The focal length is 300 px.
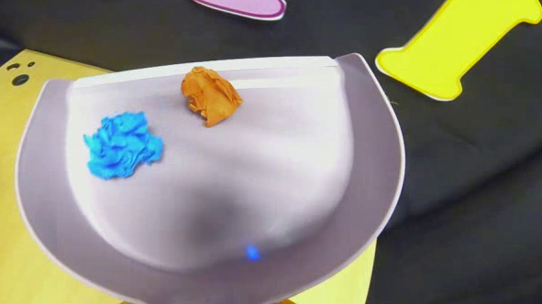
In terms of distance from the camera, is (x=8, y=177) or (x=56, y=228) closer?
(x=56, y=228)

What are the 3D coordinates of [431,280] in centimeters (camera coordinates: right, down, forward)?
(23.3, 19.2, 32.5)

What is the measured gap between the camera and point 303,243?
138 mm

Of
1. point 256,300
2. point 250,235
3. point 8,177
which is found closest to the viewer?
point 256,300

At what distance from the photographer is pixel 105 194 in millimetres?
139

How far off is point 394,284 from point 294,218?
0.267m

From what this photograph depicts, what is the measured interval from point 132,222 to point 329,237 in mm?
99

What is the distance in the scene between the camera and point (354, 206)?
138 mm

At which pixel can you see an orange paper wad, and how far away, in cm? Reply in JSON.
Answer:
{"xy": [209, 93], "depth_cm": 16.1}

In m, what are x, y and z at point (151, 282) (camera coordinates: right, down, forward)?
(-0.050, 0.067, 0.111)

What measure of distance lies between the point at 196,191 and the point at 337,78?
0.116 metres

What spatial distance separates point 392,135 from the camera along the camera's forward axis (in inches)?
5.42

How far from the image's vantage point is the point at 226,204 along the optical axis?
147 millimetres

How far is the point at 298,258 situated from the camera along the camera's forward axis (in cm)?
12.7

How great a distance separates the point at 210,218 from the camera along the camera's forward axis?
14.3 centimetres

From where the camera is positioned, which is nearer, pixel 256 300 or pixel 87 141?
pixel 256 300

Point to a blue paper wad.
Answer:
(122, 145)

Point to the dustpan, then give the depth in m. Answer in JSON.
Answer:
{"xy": [213, 187], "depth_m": 0.150}

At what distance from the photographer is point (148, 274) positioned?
117 mm

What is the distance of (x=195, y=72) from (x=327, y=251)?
129mm
